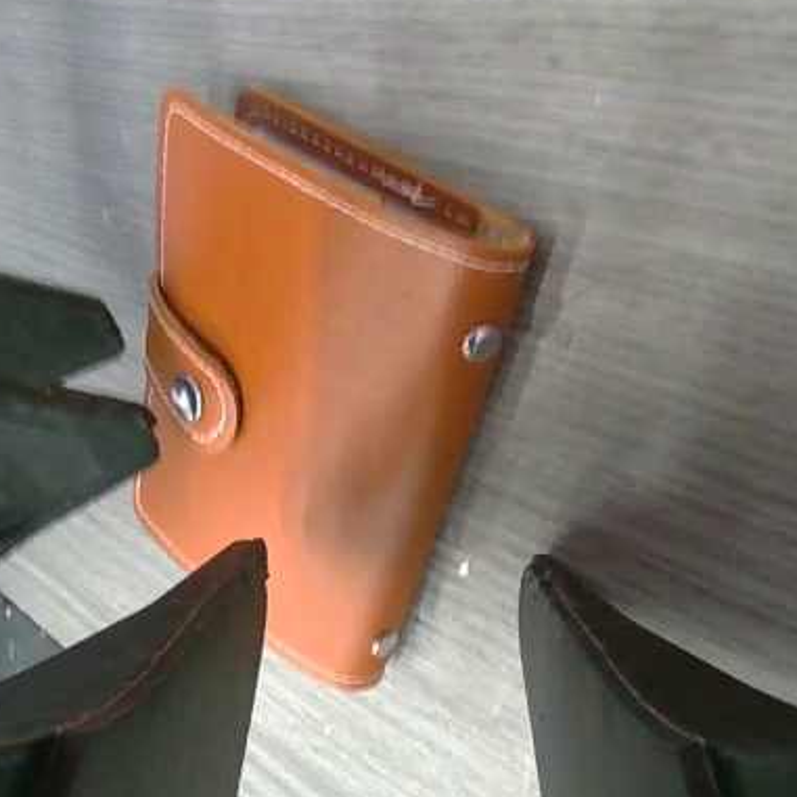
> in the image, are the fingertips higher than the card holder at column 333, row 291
no
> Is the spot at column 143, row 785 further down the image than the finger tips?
yes
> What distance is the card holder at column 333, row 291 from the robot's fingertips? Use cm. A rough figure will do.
5
